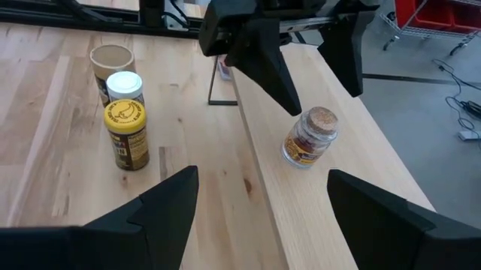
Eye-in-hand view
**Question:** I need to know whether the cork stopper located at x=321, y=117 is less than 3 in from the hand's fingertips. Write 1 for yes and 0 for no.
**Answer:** 0

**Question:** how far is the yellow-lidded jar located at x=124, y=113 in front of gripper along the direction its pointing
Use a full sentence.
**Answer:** Depth-wise, along the approach, the yellow-lidded jar located at x=124, y=113 lies in front of the fingers by 7.5 in.

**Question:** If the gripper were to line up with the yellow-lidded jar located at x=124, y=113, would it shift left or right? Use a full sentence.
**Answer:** In this image, the yellow-lidded jar located at x=124, y=113 sits on the gripper's left.

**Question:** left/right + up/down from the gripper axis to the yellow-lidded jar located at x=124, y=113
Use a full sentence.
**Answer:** The sideways and vertical offset from the gripper's axis to the yellow-lidded jar located at x=124, y=113 is 6.1 in to the left and 0.9 in down.

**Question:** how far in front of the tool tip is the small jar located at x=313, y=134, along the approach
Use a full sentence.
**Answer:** The forward offset of the small jar located at x=313, y=134 from the gripper's fingertips along the gripper's pointing direction is 4.7 in.

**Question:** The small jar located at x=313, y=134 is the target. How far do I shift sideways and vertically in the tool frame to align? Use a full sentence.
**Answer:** The sideways and vertical offset from the gripper's axis to the small jar located at x=313, y=134 is 2.2 in to the right and 0.9 in down.

